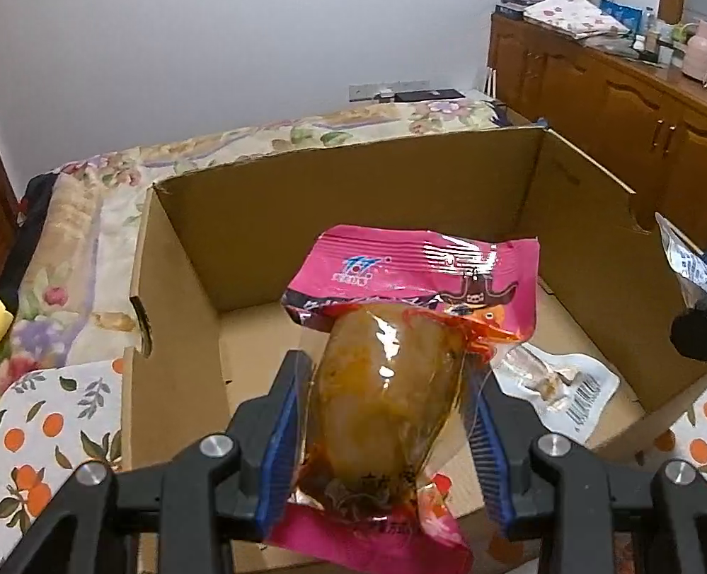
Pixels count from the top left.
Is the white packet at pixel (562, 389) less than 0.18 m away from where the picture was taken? no
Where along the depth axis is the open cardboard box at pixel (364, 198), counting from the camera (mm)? 312
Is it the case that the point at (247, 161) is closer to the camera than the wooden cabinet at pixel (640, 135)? yes
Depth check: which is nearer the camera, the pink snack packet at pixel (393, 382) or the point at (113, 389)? pink snack packet at pixel (393, 382)
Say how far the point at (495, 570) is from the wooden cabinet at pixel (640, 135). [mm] 1550
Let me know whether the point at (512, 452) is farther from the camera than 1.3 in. yes
